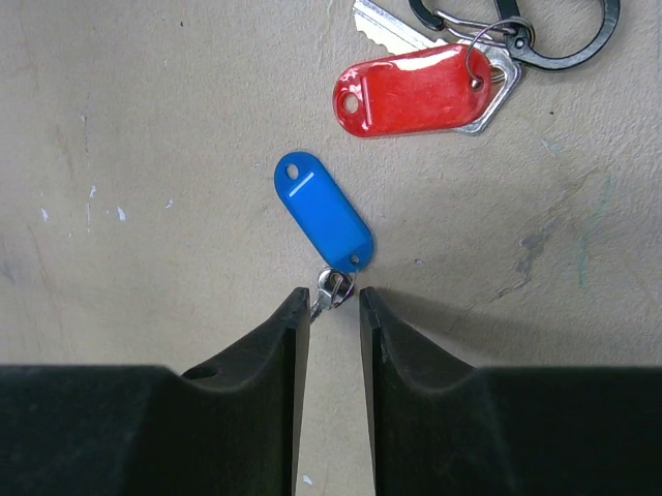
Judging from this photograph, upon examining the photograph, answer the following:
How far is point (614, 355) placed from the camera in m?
0.120

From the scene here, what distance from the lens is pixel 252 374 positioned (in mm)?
72

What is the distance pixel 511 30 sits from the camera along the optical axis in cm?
9.9

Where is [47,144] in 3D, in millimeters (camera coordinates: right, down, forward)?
(-155, -58, 213)

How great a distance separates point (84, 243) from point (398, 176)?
19.0cm

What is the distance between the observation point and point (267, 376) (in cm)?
7.1

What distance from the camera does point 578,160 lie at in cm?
10.8

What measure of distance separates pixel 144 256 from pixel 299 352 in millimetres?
137

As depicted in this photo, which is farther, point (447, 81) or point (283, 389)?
point (447, 81)

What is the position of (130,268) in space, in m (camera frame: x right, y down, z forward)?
(-0.110, 0.008, 0.215)

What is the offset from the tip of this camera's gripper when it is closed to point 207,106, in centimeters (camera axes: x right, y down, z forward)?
(-5.0, -7.3, 0.8)

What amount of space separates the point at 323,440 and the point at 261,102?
15.2cm

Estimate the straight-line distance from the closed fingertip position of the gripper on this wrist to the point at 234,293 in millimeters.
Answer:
58

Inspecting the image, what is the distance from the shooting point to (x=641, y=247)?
108mm

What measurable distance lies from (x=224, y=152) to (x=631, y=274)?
0.143 meters

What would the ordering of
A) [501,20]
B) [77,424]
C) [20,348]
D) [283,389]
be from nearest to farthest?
1. [77,424]
2. [283,389]
3. [501,20]
4. [20,348]

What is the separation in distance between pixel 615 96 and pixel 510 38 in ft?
0.098

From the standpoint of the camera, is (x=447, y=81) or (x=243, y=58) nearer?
(x=447, y=81)

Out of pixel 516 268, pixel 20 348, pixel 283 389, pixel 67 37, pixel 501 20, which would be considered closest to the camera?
pixel 283 389

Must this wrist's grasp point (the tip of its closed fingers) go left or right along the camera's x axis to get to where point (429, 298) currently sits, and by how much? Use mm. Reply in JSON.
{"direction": "right", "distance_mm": 33}

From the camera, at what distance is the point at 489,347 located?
137 mm

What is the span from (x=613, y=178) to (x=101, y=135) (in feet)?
0.679

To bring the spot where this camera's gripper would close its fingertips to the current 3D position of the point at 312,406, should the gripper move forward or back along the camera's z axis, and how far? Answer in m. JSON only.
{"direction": "forward", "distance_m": 0.037}

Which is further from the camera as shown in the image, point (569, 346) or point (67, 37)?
point (67, 37)

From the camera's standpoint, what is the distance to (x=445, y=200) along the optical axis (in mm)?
128

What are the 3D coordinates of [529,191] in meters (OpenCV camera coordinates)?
(0.055, -0.018, 0.116)

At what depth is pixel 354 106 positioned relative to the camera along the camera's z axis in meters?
0.129
